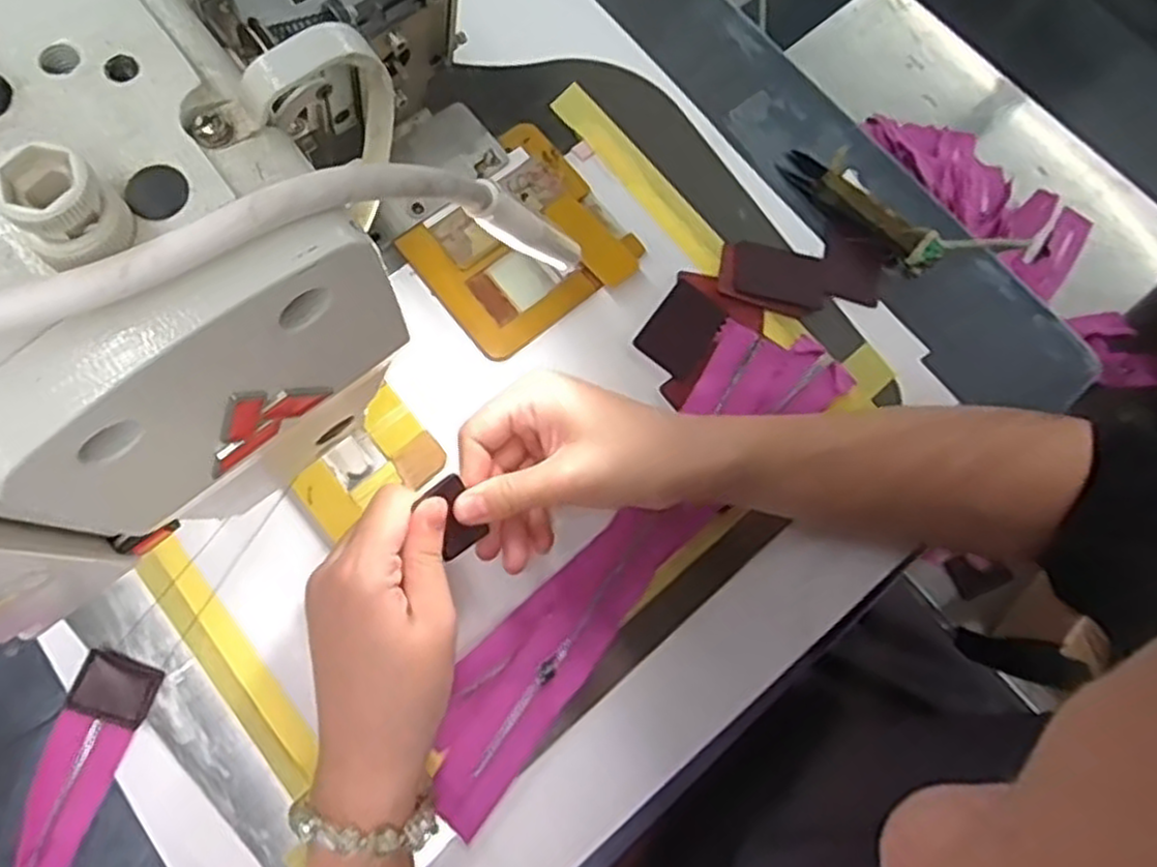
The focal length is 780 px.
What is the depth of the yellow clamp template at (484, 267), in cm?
44.7
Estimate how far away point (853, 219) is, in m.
0.47
